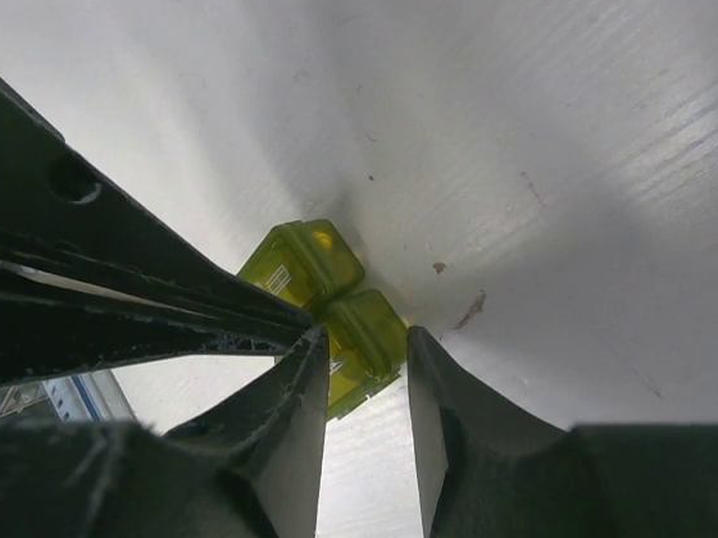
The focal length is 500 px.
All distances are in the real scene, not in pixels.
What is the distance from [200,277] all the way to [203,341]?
0.015 m

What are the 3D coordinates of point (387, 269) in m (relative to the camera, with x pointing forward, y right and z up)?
(0.162, 0.009, 0.000)

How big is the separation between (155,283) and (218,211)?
0.361 ft

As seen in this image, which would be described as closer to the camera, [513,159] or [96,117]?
[513,159]

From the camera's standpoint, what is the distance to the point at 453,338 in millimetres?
153

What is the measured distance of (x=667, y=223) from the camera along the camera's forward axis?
111mm

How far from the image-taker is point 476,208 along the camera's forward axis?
139 millimetres

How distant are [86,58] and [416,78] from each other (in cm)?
18.1

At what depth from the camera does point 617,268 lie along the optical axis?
120 mm

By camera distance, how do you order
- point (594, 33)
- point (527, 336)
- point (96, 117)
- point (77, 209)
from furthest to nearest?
1. point (96, 117)
2. point (527, 336)
3. point (594, 33)
4. point (77, 209)

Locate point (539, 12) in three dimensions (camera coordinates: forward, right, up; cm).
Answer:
(11.8, 4.3, 6.1)

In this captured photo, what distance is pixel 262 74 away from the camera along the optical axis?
0.574ft

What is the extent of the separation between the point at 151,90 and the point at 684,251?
0.206 meters

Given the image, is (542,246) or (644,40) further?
(542,246)

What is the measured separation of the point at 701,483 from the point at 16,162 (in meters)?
0.091

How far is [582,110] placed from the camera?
117 millimetres

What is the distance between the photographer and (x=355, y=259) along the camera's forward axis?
16.5 centimetres

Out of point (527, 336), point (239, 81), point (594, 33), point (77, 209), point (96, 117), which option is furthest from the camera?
point (96, 117)

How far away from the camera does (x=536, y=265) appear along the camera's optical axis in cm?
13.2

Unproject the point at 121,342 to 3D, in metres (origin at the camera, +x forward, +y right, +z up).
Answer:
(0.098, -0.046, -0.014)

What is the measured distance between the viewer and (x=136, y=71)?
21.8cm

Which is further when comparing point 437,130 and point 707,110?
point 437,130

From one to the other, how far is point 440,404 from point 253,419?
0.032 m
